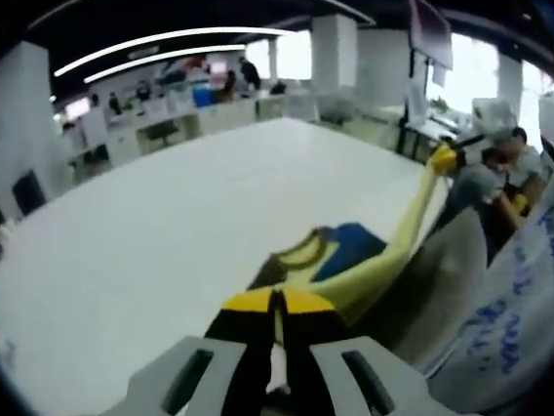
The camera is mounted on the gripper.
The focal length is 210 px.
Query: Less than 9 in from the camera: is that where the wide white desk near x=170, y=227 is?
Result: No.
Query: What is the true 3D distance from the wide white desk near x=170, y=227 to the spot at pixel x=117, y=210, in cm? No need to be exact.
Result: About 28 cm.
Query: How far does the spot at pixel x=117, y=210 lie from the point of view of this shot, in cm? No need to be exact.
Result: About 57 cm.
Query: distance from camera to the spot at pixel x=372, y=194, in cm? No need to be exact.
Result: About 61 cm.
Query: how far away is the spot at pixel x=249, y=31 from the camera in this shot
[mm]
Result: About 3840 mm.
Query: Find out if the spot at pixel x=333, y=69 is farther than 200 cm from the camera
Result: Yes.
